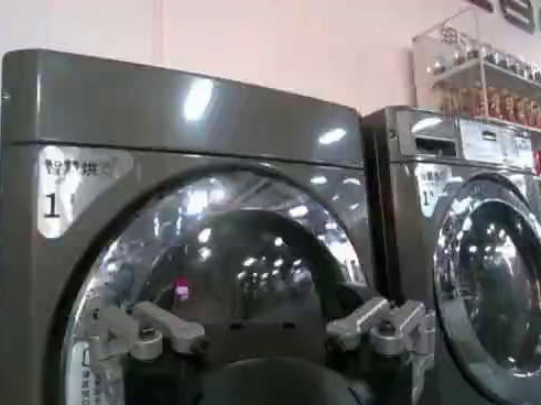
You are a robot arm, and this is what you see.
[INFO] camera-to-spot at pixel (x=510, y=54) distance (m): 3.50
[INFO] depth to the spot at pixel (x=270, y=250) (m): 0.64
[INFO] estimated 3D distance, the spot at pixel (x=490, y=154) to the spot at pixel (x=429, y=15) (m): 2.20
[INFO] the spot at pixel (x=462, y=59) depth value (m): 2.30
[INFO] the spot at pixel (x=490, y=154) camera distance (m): 1.05
